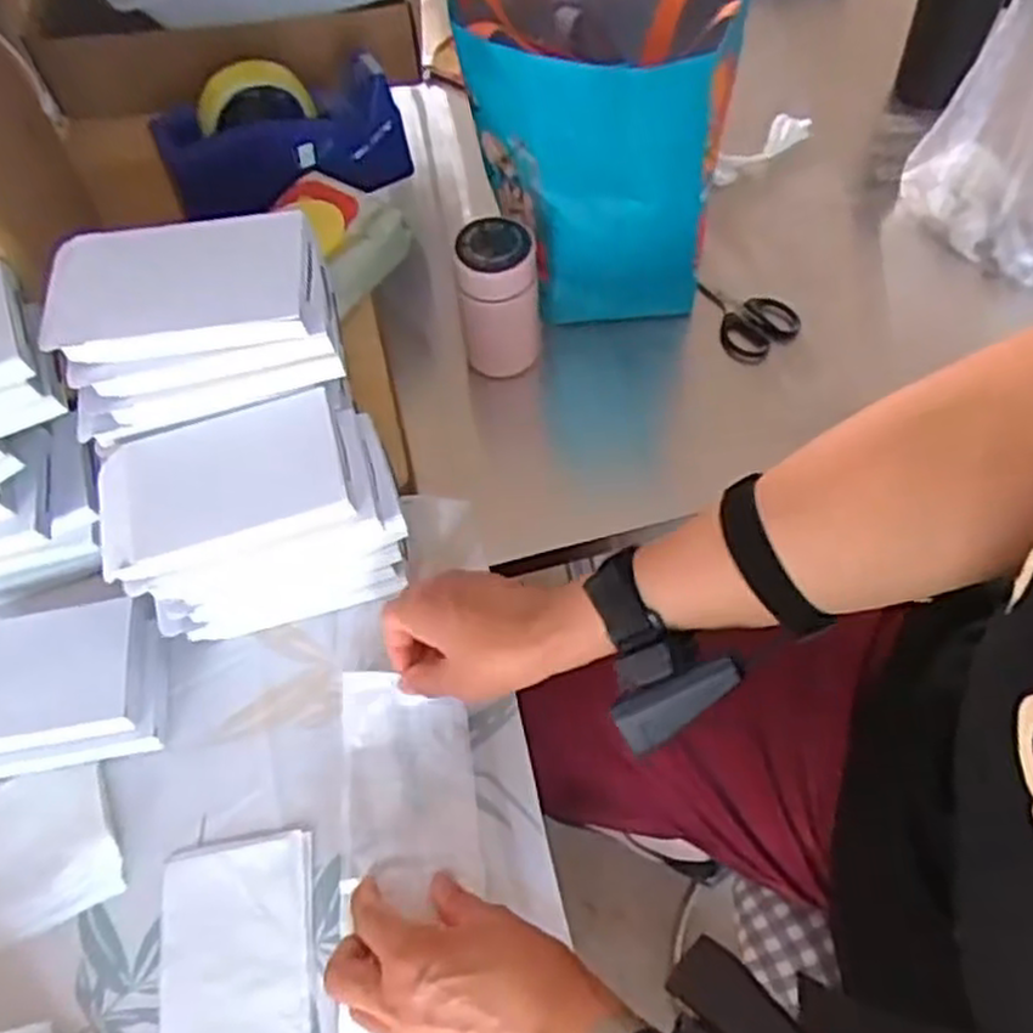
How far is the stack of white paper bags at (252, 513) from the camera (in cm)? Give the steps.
Opposite edges: (101, 564), (393, 480)
Physical size ≈ 19.6 cm
Apparent size = √((393 - 101)² + (564 - 480)²) = 304 px
Focal length ≈ 890 px
Distance from the camera = focal length · physical size / apparent size = 890 · 19.6 / 304 = 57.4 cm
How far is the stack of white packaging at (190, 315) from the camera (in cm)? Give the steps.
Opposite edges: (39, 347), (322, 263)
Physical size ≈ 18.2 cm
Apparent size = √((322 - 39)² + (347 - 263)²) = 295 px
Distance from the camera = focal length · physical size / apparent size = 890 · 18.2 / 295 = 54.9 cm
